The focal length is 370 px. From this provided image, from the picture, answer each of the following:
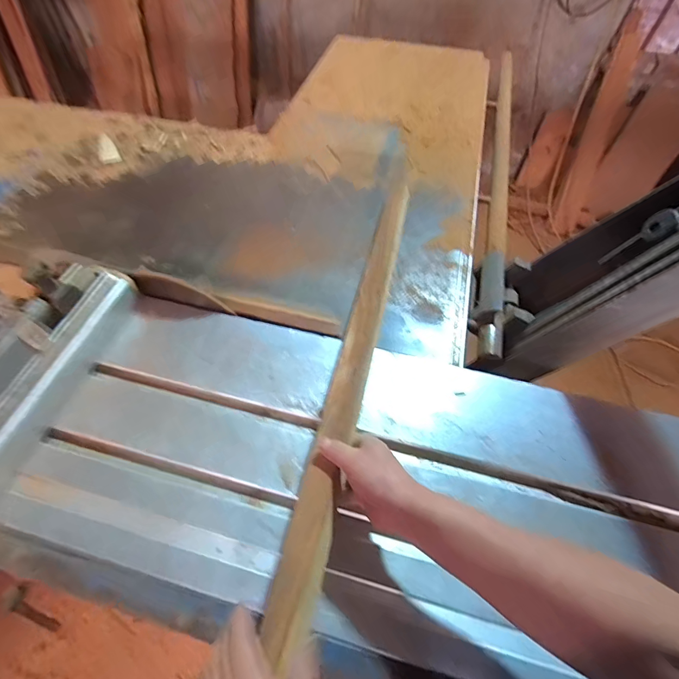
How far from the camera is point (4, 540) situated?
0.45m

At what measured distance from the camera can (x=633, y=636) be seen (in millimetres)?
261

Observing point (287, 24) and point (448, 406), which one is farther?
point (287, 24)

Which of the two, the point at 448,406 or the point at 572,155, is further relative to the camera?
the point at 572,155

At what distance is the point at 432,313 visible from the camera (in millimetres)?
638

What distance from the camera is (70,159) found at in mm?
865

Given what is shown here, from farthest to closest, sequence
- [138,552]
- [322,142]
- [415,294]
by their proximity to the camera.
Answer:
[322,142] > [415,294] > [138,552]

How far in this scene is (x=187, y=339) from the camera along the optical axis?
23.97 inches

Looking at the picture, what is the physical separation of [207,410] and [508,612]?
43.0 cm

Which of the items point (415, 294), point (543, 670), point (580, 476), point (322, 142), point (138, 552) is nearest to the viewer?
point (543, 670)

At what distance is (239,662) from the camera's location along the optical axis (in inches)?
11.63

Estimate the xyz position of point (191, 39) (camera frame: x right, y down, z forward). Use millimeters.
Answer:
(-724, -1468, 1798)

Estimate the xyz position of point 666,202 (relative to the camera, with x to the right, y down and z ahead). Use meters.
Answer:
(0.416, -0.174, 0.468)

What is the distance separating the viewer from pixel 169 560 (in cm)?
43.2

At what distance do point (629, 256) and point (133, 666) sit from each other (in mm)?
1471

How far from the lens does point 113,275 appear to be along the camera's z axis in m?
0.60

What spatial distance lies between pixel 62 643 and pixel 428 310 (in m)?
1.33

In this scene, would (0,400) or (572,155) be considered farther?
(572,155)

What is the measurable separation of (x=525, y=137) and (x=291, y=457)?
210.9 cm

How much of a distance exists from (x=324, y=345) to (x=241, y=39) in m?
1.96

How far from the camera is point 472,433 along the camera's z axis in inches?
20.51

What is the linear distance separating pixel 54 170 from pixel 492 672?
118.9 centimetres

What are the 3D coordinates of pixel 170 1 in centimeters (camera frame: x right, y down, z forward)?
(-79.2, -157.9, 171.9)
